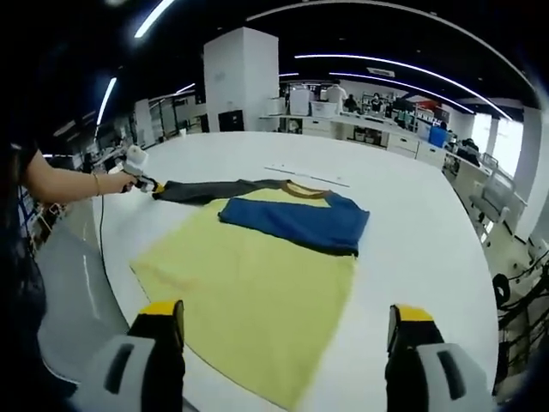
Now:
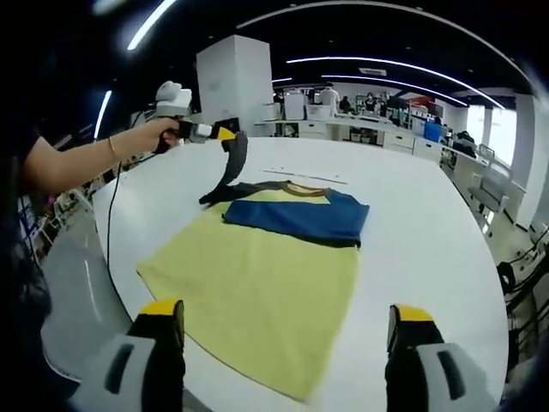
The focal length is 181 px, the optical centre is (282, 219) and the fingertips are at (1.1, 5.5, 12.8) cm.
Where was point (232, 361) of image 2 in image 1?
[220, 365]
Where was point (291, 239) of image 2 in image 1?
[287, 243]
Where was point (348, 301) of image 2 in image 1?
[341, 313]
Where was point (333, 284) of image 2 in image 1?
[327, 294]
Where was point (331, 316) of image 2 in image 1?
[323, 327]
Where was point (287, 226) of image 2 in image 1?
[285, 229]
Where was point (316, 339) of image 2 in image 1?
[306, 348]
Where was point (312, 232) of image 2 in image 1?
[309, 237]
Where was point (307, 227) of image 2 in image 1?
[304, 232]
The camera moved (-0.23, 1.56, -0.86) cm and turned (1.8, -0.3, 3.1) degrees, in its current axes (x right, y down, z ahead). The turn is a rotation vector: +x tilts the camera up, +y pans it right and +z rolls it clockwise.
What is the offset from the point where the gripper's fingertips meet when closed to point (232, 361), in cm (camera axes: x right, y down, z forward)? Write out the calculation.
In image 1: (220, 365)
Lens distortion: too large to triangulate
Depth ≈ 15.5 cm
Right of the camera ≈ -5.7 cm
Down from the camera ≈ 16.3 cm
From the fingertips = (right, down, depth) − fingertips = (-5.7, 16.3, 15.5) − (1.1, 5.5, 12.8) = (-6.8, 10.8, 2.7) cm
Between the fingers? no
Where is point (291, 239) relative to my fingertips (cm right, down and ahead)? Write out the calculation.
In image 1: (287, 243)
Lens distortion: small
Corrected for the turn = (287, 243) rotated by (-1.8, 0.3, -3.1) degrees = (289, 248)
Disparity in y = 248 − 239 = 9 px, too small to triangulate
Depth ≈ 31.1 cm
Right of the camera = (x − centre x) × depth / focal length = (291 − 282) × 31.1 / 181 = 1.5 cm
Down from the camera = (y − centre y) × depth / focal length = (239 − 219) × 31.1 / 181 = 3.4 cm
From the fingertips = (right, down, depth) − fingertips = (1.5, 3.4, 31.1) − (1.1, 5.5, 12.8) = (0.4, -2.1, 18.3) cm
Between the fingers? no
